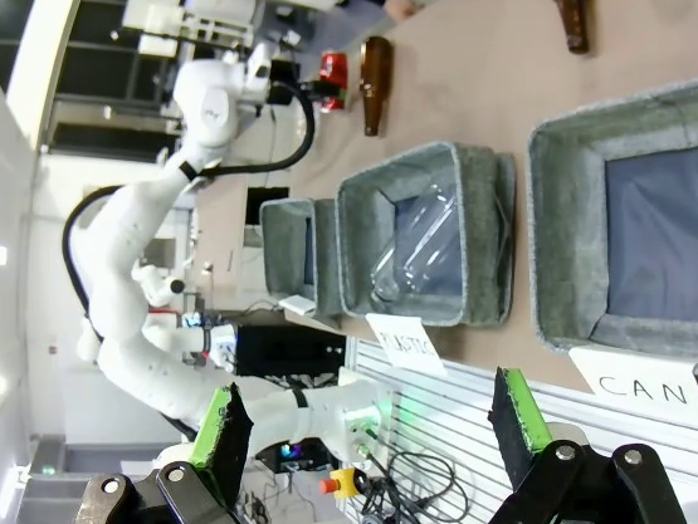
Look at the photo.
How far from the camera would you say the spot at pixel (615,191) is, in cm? 42.2 centimetres, roughly.
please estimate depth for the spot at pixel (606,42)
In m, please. Roughly 0.428 metres.
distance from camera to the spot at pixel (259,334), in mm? It's 1941 millimetres away.
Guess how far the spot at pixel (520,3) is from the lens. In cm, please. About 54.0 centimetres from the camera.
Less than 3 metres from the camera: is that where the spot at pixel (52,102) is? nope
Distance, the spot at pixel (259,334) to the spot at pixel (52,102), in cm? They're about 525.8 centimetres apart.
